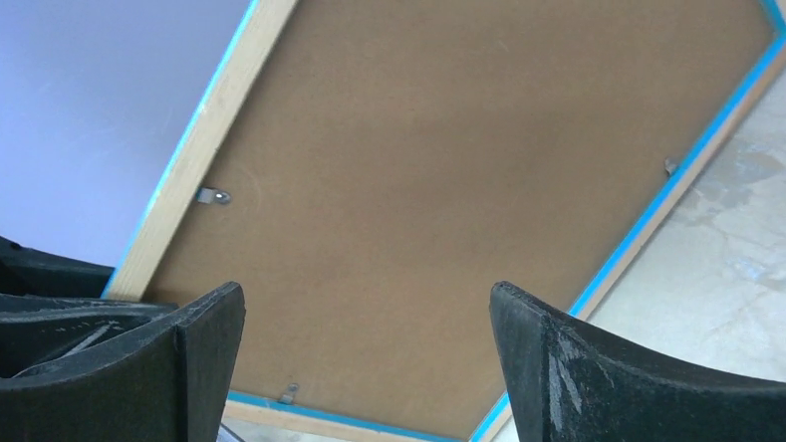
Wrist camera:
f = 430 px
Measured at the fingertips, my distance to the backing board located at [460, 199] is 144 millimeters.
